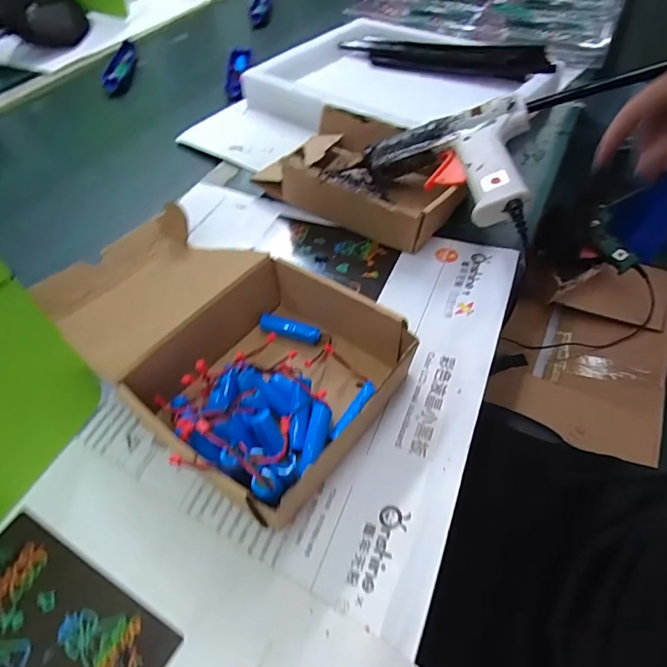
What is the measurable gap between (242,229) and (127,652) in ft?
1.29

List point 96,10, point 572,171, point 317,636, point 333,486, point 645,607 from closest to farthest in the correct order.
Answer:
point 317,636 → point 333,486 → point 645,607 → point 96,10 → point 572,171

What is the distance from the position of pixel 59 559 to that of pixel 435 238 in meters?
0.40

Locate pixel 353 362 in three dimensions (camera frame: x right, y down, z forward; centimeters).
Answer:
(1.7, 2.4, 40.0)

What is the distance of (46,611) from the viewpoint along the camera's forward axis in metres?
0.28

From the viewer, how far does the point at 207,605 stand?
278mm

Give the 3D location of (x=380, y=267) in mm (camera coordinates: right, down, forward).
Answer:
(46, -63, 461)

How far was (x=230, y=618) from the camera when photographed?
0.27 metres

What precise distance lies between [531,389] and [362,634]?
2.121 ft

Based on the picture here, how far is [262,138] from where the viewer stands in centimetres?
61.9

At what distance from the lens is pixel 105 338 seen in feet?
1.24

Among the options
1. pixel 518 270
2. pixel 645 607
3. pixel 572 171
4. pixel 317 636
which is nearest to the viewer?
pixel 317 636

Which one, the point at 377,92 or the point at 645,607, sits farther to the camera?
the point at 377,92

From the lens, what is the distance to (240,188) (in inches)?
21.71

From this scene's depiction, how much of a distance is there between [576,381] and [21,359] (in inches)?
32.58

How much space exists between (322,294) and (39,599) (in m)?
0.27

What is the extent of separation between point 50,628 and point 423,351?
0.30 m

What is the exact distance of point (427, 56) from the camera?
67.3 centimetres

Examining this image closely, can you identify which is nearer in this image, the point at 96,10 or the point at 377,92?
the point at 377,92

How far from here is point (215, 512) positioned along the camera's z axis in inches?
12.32

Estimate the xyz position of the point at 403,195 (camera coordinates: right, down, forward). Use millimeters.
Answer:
(79, -154, 534)

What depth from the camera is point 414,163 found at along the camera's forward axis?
0.50 metres
